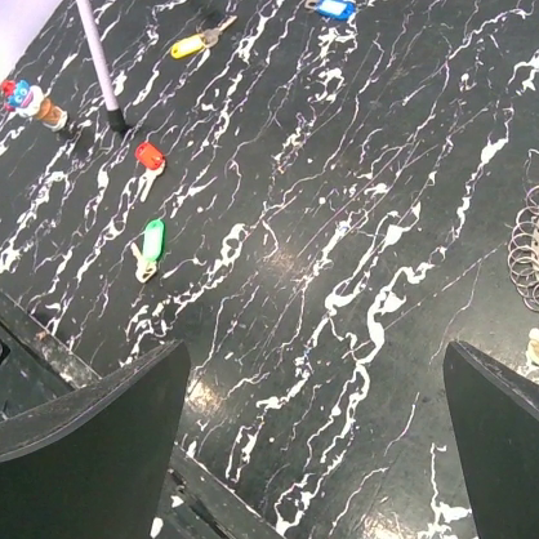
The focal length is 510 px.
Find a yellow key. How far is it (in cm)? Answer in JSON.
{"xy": [188, 45], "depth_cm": 61.8}
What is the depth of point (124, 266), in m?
0.539
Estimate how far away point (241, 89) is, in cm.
56.4
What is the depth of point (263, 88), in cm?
55.3
